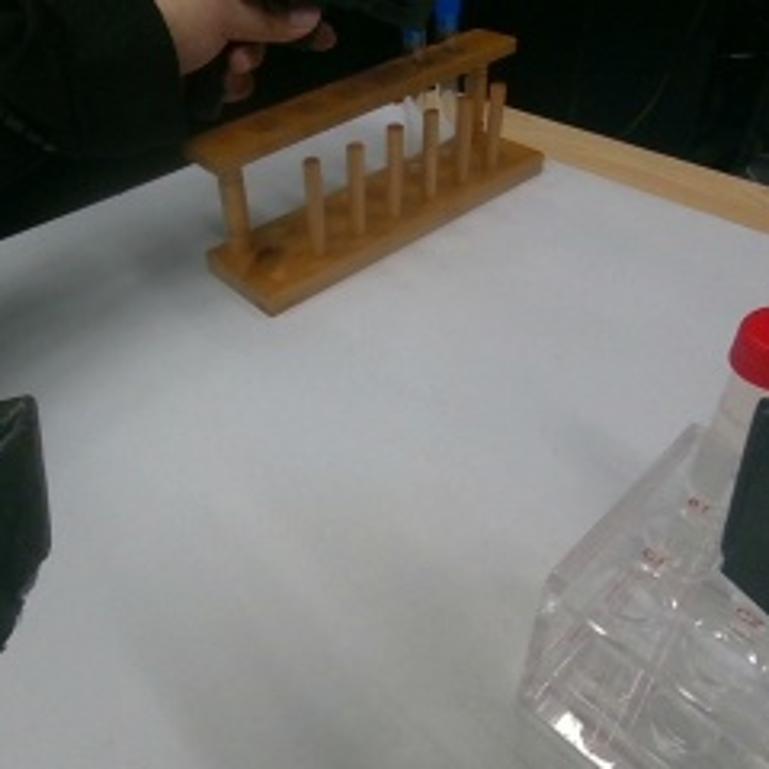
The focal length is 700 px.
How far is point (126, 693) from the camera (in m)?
0.24
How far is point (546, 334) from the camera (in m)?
0.36
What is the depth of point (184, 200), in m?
0.51
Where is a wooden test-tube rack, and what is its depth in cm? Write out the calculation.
Position in the image: (286, 257)
Edge pixels: (336, 84), (399, 249)
Apparent span = √((399 - 336)² + (249 - 84)²) = 177 px
Actual span ≈ 10.2 cm
Distance from the camera = focal length × actual span / apparent span = 700 × 10.2 / 177 = 40.3 cm
